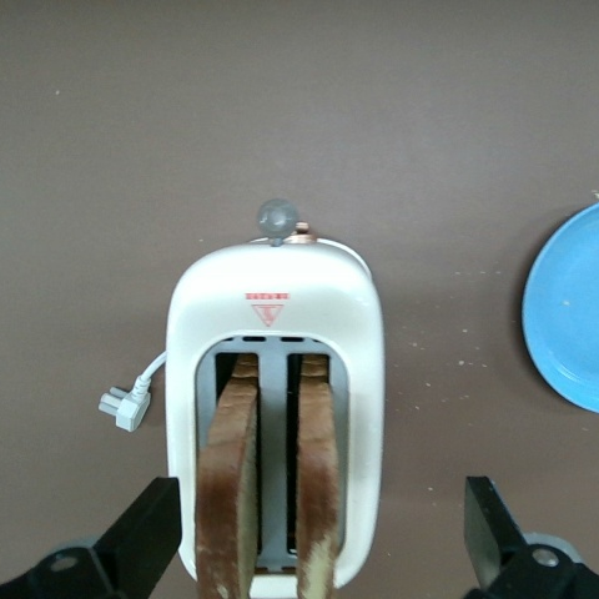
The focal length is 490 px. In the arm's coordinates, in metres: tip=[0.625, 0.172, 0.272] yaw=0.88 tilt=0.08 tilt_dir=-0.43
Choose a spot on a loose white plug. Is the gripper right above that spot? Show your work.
Loose white plug: pixel (126, 404)
Going straight down, the gripper lands at: (333, 377)
Offset right in the image ~ -0.182 m
Offset up in the image ~ -0.061 m
Image right, in the arm's axes = (cos(yaw), sin(yaw)) = (cos(0.88), sin(0.88)) = (0.637, 0.771)
Image up, in the arm's axes = (-sin(yaw), cos(yaw)) = (-0.771, 0.637)
Move = offset right * image right + offset up * image up = -0.182 * (0.637, 0.771) + (-0.061) * (-0.771, 0.637) = (-0.069, -0.179) m
Target = tip + move = (0.625, 0.172) + (-0.069, -0.179) = (0.556, -0.007) m
Length of the move = sqrt((-0.069)**2 + (-0.179)**2) = 0.192 m
Lined up (within 0.02 m)? 0.192 >= 0.02, so no
